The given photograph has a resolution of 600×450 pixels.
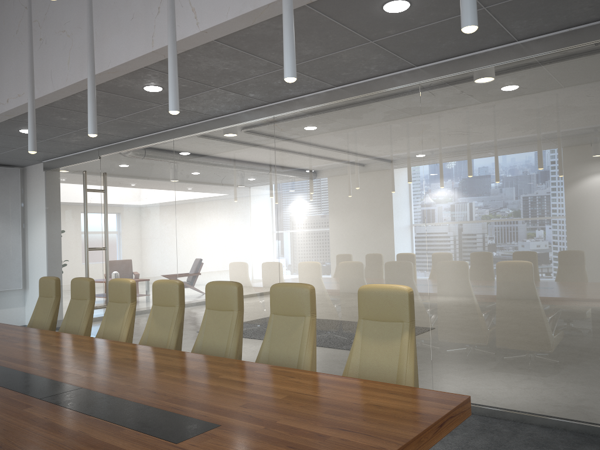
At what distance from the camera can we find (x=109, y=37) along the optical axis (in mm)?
5077

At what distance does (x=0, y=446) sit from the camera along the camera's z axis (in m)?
2.26

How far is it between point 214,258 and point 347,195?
2339 mm

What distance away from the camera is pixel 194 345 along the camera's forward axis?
186 inches

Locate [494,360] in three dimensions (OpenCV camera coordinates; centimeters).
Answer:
(185, 128, 493)

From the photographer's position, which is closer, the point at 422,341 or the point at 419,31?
the point at 419,31

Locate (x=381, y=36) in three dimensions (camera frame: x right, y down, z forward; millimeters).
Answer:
(712, -1647, 4528)

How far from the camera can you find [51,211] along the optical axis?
33.2ft

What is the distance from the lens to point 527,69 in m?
4.76

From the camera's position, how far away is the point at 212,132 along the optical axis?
7.33 metres

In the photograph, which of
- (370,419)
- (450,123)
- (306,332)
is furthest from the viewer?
(450,123)

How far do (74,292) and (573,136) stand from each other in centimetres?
558

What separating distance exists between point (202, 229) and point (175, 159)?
47.6 inches

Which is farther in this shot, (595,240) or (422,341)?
(422,341)

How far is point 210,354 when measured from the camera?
4.59m

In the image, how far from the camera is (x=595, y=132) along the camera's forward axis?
4422 mm

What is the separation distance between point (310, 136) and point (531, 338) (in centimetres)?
328

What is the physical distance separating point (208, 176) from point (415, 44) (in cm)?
366

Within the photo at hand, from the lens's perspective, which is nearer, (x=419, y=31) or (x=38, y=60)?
(x=419, y=31)

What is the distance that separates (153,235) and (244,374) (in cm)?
523

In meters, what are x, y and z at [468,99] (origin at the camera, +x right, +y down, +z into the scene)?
(1.65, -1.23, 5.09)

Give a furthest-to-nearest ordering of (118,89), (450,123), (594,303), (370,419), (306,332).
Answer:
(118,89), (450,123), (594,303), (306,332), (370,419)

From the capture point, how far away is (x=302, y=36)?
14.7 ft
